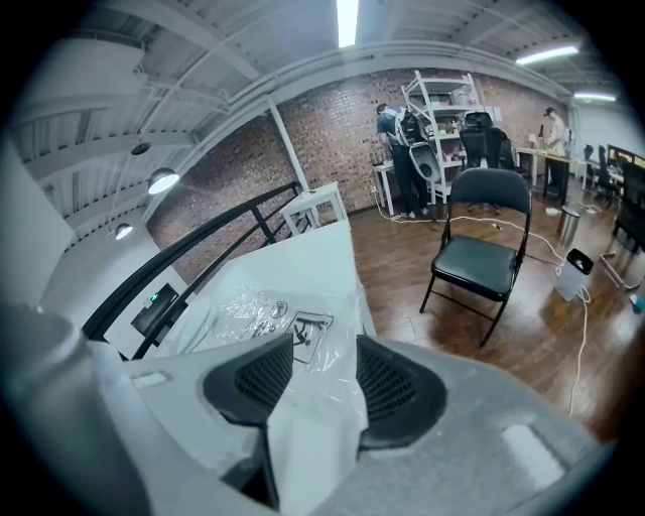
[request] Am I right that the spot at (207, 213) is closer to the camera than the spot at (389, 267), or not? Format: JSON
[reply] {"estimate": false}
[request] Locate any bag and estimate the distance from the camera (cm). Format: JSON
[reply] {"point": [258, 306], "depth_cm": 32}
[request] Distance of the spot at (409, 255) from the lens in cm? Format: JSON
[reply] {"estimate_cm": 139}
